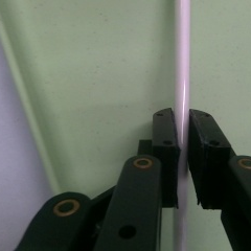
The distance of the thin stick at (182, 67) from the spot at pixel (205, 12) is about 4.1 centimetres.
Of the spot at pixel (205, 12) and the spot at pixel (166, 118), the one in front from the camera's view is the spot at pixel (166, 118).
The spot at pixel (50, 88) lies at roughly 9.9 centimetres from the camera.
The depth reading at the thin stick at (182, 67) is 10.5 centimetres.
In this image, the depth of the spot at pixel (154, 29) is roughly 11.2 centimetres.
